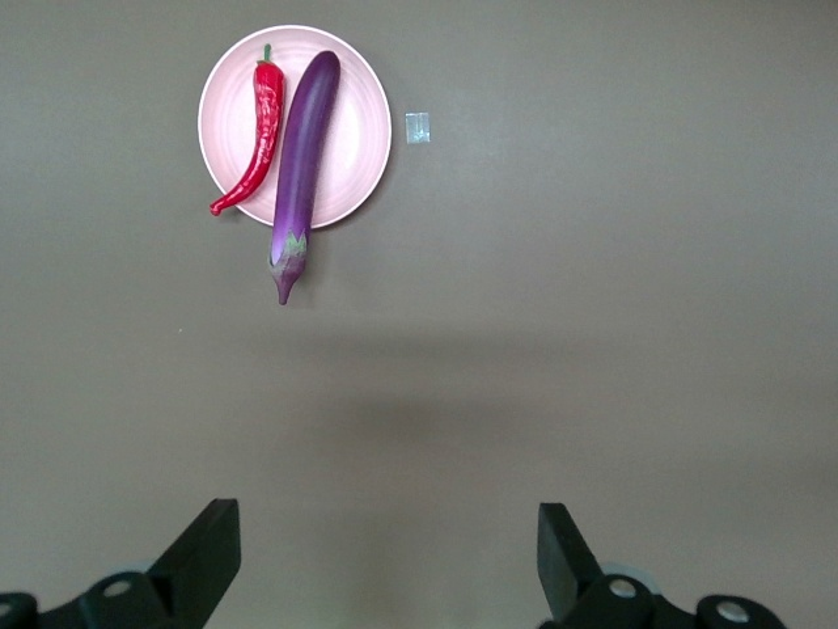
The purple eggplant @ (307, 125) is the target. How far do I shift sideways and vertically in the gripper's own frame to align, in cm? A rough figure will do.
left by 10 cm, up by 22 cm

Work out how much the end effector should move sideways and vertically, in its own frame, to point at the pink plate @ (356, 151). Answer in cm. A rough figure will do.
left by 6 cm, up by 21 cm

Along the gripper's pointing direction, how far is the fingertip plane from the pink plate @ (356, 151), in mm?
~382 mm

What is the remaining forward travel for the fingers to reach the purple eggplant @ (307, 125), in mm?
~348 mm

